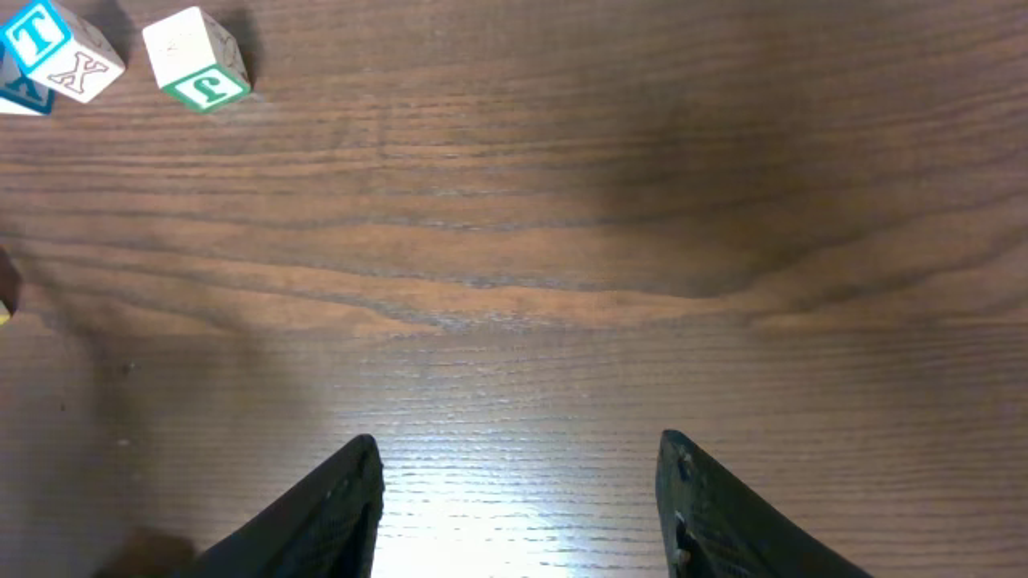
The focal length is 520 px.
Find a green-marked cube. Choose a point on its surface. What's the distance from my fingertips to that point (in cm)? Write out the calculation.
Where the fingertips would meet: pixel (508, 478), depth ~ 9.5 cm
Green-marked cube: pixel (190, 47), depth ~ 23.3 cm
Ahead = object depth - fingertip depth = 23.3 - 9.5 = 13.8 cm
Right of the fingertips ~ -14.4 cm
Down from the fingertips ~ -14.3 cm
Total distance = sqrt(ahead**2 + right**2 + down**2) = sqrt(13.8**2 + (-14.4)**2 + (-14.3)**2) = 24.5 cm
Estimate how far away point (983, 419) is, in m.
0.213
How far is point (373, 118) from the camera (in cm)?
25.3
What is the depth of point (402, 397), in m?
0.241
